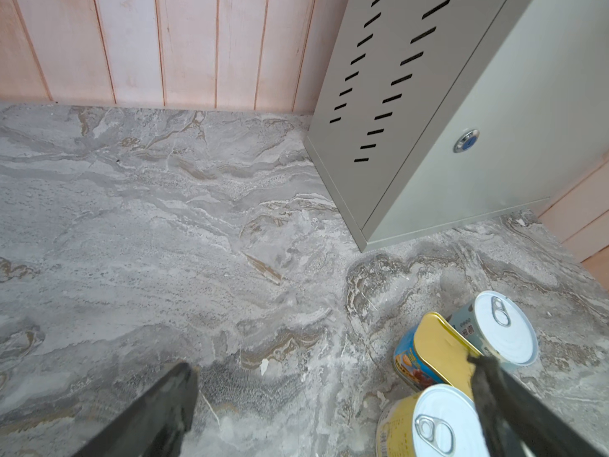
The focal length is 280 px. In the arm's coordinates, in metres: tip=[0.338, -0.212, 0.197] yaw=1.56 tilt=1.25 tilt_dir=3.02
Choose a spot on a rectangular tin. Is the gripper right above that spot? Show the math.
Rectangular tin: at (443, 346)
Going straight down, the gripper lands at: (257, 452)
Error right in the picture: about 0.162 m
Error up in the picture: about 0.075 m
Picture right, in the arm's axes = (cos(yaw), sin(yaw)) = (cos(1.56), sin(1.56)) = (0.011, 1.000)
Picture up, in the arm's axes = (-sin(yaw), cos(yaw)) = (-1.000, 0.011)
Move = error right * picture right + error up * picture up = 0.162 * (0.011, 1.000) + 0.075 * (-1.000, 0.011) = (-0.073, 0.163) m
Target = tip + move = (0.338, -0.212) + (-0.073, 0.163) = (0.265, -0.049) m
Length of the move = sqrt((-0.073)^2 + 0.163^2) = 0.179 m
Lined up (within 0.02 m)? 0.179 >= 0.02, so no
